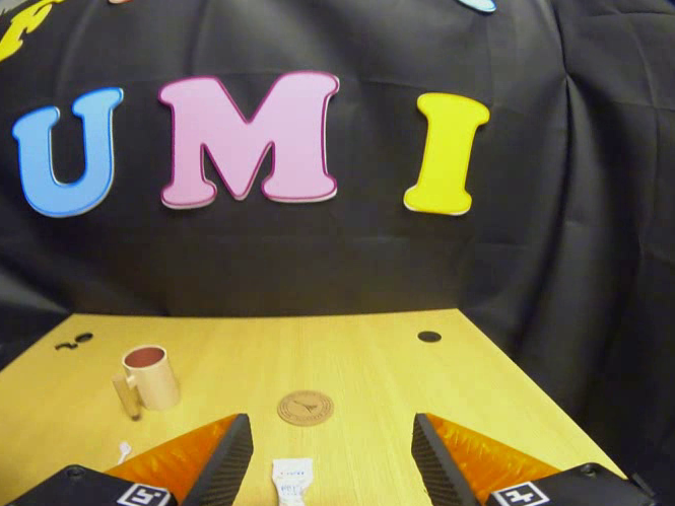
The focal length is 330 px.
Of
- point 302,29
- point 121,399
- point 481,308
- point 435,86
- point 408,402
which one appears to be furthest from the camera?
point 481,308

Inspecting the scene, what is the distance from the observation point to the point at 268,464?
319 millimetres

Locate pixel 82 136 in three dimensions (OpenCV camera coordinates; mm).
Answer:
(-537, -299, 499)

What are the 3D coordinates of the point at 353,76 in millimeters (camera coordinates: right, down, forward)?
(35, -405, 572)

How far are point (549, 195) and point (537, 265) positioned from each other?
0.21m

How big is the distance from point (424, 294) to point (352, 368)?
321 mm

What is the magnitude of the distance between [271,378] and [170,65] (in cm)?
71.9

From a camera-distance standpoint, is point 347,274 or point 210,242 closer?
point 210,242

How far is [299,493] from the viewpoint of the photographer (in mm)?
245

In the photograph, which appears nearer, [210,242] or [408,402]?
[408,402]

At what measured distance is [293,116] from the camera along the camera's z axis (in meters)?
0.58

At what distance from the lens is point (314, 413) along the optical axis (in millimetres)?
433

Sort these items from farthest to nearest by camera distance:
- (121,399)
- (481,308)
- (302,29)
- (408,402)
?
1. (481,308)
2. (302,29)
3. (408,402)
4. (121,399)

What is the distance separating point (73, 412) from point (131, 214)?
1.525 ft

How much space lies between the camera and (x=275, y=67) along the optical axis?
53.8 cm

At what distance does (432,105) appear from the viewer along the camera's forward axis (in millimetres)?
612

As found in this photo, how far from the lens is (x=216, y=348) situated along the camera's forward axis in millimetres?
617

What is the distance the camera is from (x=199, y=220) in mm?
633

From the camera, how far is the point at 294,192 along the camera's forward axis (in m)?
0.64

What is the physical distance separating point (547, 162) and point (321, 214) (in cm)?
60.1

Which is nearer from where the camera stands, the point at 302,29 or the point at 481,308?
the point at 302,29

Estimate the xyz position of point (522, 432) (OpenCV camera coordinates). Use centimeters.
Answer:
(27.5, 29.0, 35.4)

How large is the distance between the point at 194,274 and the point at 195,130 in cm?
35.7
